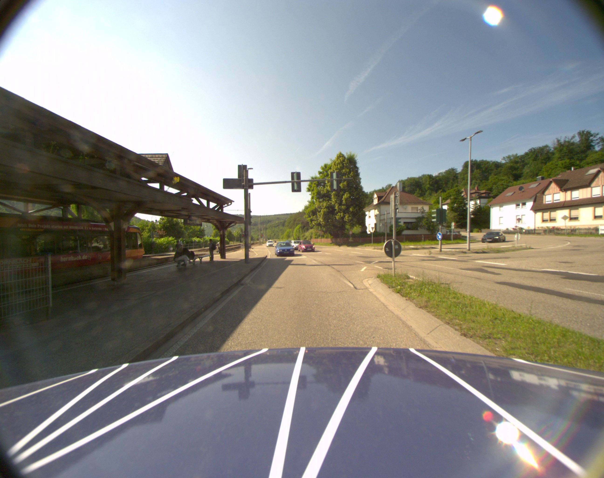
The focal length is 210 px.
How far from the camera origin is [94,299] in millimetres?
6576

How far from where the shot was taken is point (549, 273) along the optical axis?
7797 millimetres

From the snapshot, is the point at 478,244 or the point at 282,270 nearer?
the point at 282,270

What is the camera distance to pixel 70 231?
13.5 meters

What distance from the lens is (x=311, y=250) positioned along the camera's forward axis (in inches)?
1013

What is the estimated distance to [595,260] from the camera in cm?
1041

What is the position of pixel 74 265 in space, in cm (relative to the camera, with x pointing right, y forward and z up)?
(-1470, 1365, -152)

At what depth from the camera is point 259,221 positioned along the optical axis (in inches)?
2565

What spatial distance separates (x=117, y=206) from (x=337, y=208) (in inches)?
1246

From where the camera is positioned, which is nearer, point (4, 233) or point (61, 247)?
point (4, 233)

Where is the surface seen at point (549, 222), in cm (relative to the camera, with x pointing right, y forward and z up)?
(4349, 3743, 331)

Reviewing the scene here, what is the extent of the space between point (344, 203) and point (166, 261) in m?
27.6

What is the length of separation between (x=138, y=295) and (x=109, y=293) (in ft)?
4.25

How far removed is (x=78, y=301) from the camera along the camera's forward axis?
21.2 ft

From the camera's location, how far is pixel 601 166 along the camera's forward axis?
34.2 m

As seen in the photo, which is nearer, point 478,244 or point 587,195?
point 478,244

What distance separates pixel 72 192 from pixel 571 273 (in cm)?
1573

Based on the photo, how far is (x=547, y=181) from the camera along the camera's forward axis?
37508 mm

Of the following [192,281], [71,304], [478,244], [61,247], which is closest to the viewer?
[71,304]

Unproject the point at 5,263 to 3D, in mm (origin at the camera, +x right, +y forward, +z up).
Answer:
(-14678, 10442, -1088)

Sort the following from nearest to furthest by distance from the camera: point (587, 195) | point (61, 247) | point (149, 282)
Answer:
point (149, 282)
point (61, 247)
point (587, 195)

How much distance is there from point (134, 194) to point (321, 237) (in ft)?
159

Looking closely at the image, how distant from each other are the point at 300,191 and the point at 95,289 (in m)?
11.4
